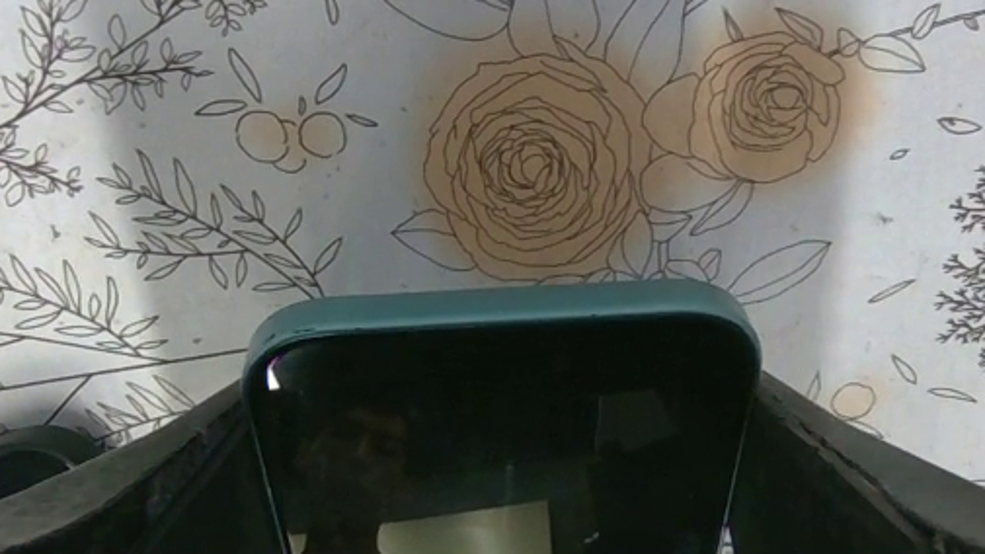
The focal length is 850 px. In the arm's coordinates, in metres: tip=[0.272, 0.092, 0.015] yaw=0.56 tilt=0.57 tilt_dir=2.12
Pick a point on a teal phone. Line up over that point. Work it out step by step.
Teal phone: pixel (500, 426)
Spot straight below the gripper: (506, 378)
Gap right in the image: about -0.001 m
Gap up in the image: about 0.008 m (as if seen from straight overhead; perspective puts the point's pixel below the landing spot)
Image right, in the arm's axes = (cos(yaw), sin(yaw)) = (cos(0.56), sin(0.56)) = (0.847, 0.531)
Image up, in the arm's axes = (-sin(yaw), cos(yaw)) = (-0.531, 0.847)
Move = gap right * image right + gap up * image up = -0.001 * (0.847, 0.531) + 0.008 * (-0.531, 0.847) = (-0.005, 0.006) m
Target = tip + move = (0.272, 0.092) + (-0.005, 0.006) = (0.267, 0.098) m
Length of the move = sqrt((-0.005)^2 + 0.006^2) = 0.008 m
Lined up before the move (within 0.02 m)? 0.008 < 0.02, so yes
